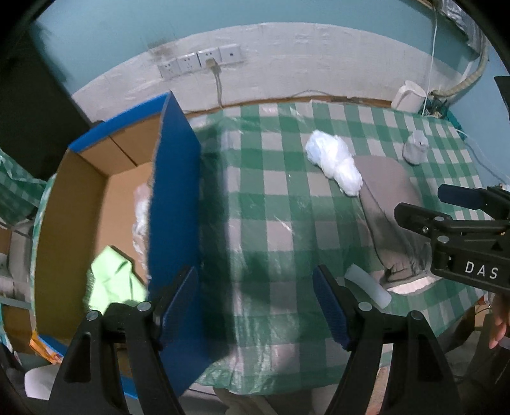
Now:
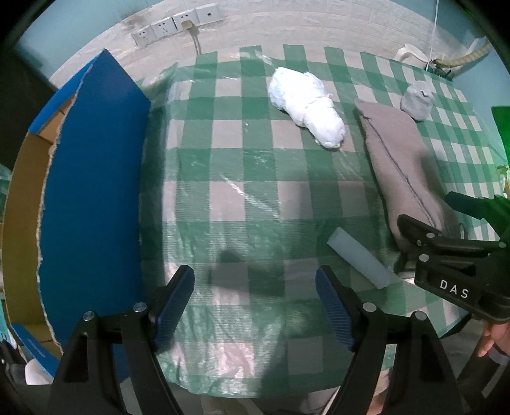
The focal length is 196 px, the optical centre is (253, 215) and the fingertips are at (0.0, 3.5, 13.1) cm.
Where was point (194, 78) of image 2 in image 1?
[242, 130]
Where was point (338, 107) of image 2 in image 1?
[356, 163]
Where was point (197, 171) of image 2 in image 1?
[256, 212]
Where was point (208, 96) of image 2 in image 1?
[256, 148]
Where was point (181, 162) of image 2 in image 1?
[242, 204]
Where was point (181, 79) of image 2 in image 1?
[230, 129]
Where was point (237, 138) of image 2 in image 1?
[283, 186]
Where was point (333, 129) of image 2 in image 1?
[355, 182]
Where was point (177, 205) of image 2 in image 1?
[242, 238]
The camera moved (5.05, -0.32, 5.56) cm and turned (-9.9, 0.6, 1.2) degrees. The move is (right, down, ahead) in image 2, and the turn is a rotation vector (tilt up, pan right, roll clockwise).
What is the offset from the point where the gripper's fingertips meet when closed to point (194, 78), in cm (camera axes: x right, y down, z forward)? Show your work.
Match in image 1: (242, 130)
Lens distortion: too large to triangulate
Estimated depth ≈ 19.2 cm
Right of the camera ≈ -7.4 cm
Down from the camera ≈ -17.0 cm
From the fingertips = (right, down, depth) - fingertips = (-7.4, -17.0, 19.2) - (0.0, 3.5, 13.1) = (-7.4, -20.5, 6.1) cm
Between the fingers? no
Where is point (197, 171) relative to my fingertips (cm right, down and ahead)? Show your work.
Match in image 1: (256, 212)
Lens distortion: small
With the camera's turn undone = (256, 212) rotated by (9.9, -0.6, -1.2) degrees = (254, 178)
Disparity in x = 254 - 197 = 57 px
Pixels from centre = 254 - 253 = 1 px
Depth = (focal length · move right - pixels from centre · move ahead) / disparity = (196 · 5.05 - 1 · 5.56) / 57 = (989.8 - 5.56) / 57 = 984.24 / 57 = 17.3 cm
Right of the camera ≈ -5.2 cm
Down from the camera ≈ -4.1 cm
From the fingertips = (right, down, depth) - fingertips = (-5.2, -4.1, 17.3) - (0.0, 3.5, 13.1) = (-5.2, -7.6, 4.2) cm
Between the fingers? no
